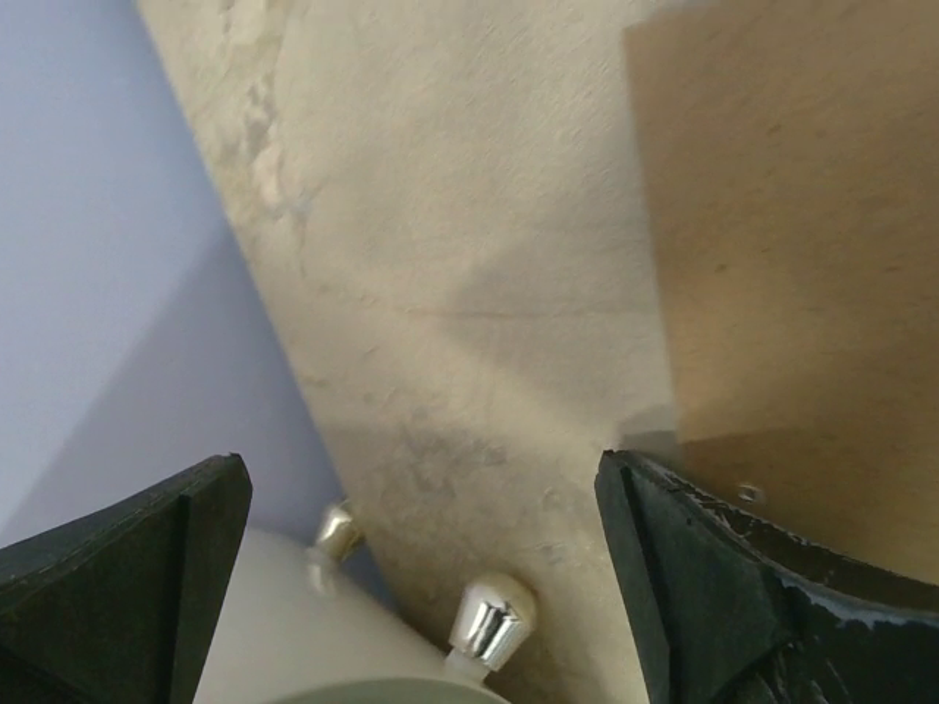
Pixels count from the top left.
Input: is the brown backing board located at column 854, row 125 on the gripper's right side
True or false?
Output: true
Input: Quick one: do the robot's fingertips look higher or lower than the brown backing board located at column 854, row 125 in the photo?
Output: lower
